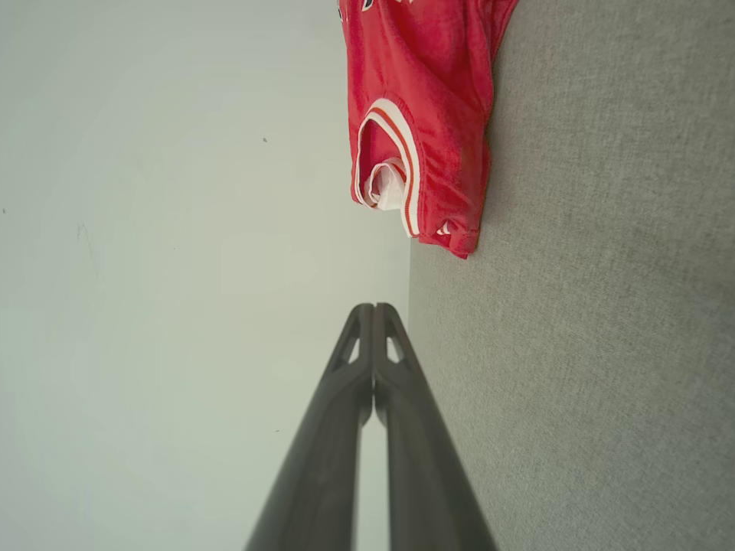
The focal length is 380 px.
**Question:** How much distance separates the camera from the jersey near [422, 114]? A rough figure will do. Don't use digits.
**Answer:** Two hundred twelve millimetres

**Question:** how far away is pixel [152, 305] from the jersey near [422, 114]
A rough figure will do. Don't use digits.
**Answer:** Six hundred five millimetres

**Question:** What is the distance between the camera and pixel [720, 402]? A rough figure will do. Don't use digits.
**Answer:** Ninety-nine millimetres

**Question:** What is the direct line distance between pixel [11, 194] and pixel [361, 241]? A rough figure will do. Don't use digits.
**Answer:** Five hundred twenty-eight millimetres

